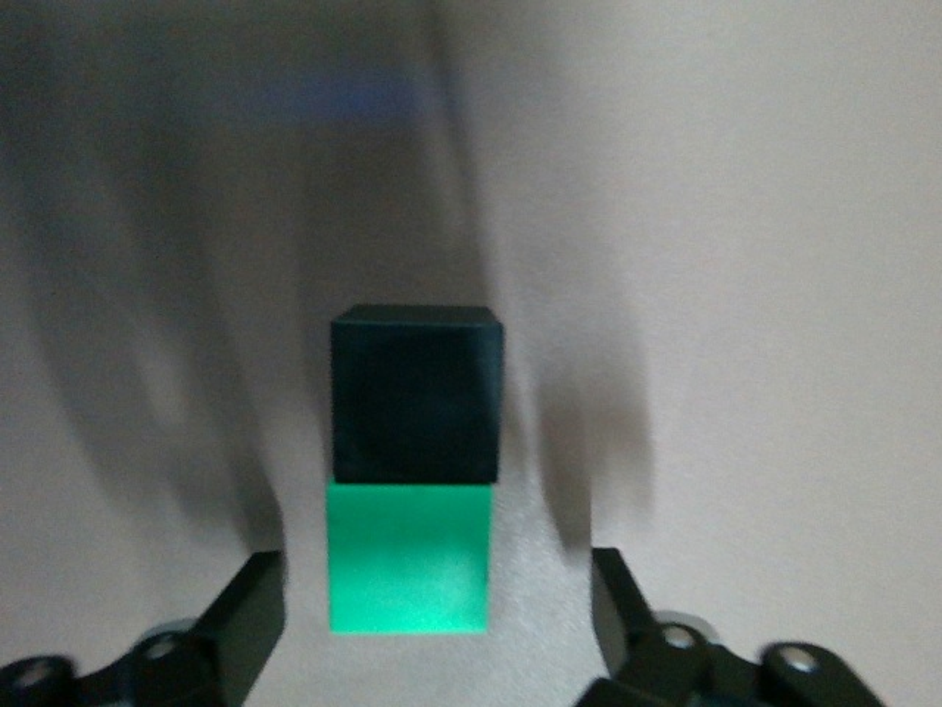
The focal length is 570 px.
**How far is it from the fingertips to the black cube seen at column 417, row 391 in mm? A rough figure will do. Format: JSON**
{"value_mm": 69}

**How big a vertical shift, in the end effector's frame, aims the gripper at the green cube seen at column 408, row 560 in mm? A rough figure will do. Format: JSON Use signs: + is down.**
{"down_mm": -19}

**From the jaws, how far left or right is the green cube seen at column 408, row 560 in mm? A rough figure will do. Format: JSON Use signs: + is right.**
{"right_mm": -4}

